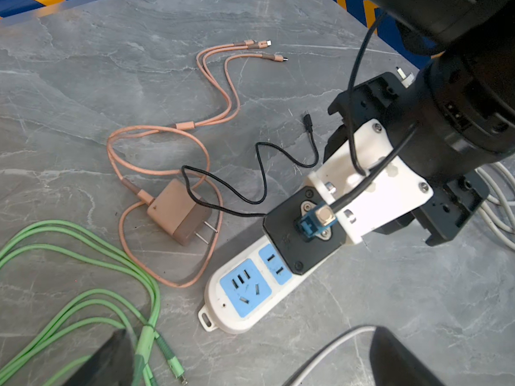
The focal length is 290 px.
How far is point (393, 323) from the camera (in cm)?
28.9
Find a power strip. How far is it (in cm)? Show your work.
Pixel: (253, 280)
Endpoints: (230, 260), (272, 307)
Size in the image = √((272 − 230)² + (307 − 260)²) = 63 px
Physical size ≈ 5.0 cm
Distance from the camera = focal length × physical size / size in the image = 290 × 5.0 / 63 = 23.0 cm
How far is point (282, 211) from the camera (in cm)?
13.9
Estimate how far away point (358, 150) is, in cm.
15.9
